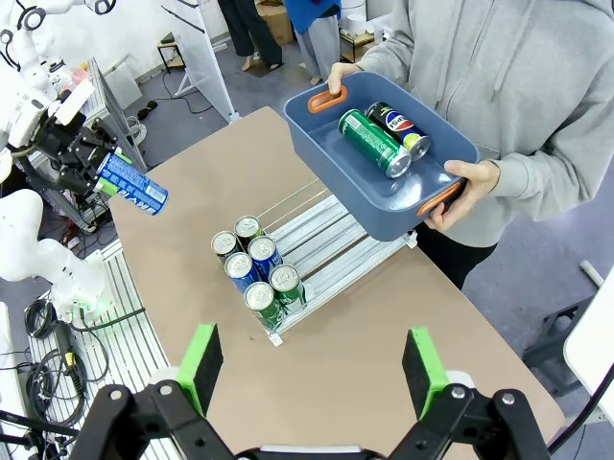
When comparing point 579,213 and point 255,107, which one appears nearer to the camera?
point 579,213

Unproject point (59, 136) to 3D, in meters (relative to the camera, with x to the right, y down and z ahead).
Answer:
(-0.368, -0.152, 0.405)

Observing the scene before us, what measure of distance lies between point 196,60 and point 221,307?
1.995 metres

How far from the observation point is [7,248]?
1.894 ft

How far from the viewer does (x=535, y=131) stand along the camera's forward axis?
0.432m

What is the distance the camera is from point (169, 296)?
29.90 inches

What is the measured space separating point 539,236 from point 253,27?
2.453m

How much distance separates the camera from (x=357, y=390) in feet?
1.999

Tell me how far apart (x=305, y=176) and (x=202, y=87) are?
1.933m

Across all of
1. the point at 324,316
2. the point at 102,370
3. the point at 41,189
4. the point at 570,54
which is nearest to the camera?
the point at 570,54

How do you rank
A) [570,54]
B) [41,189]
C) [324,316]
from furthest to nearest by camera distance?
[41,189], [324,316], [570,54]

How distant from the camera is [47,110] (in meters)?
0.376

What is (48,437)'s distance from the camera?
69.0 centimetres

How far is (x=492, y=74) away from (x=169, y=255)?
791mm

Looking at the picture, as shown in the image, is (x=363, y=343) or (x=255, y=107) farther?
(x=255, y=107)

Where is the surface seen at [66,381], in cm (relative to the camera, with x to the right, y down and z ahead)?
(-70.9, 42.4, 78.5)

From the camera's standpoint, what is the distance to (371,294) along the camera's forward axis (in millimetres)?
705

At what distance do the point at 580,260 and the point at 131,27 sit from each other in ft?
12.728

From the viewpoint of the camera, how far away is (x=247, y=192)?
0.886 metres

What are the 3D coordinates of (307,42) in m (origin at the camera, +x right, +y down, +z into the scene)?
(0.008, -1.348, 2.110)

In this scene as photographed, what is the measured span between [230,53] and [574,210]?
3174 mm

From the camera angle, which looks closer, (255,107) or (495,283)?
(495,283)

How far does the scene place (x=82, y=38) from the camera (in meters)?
2.196
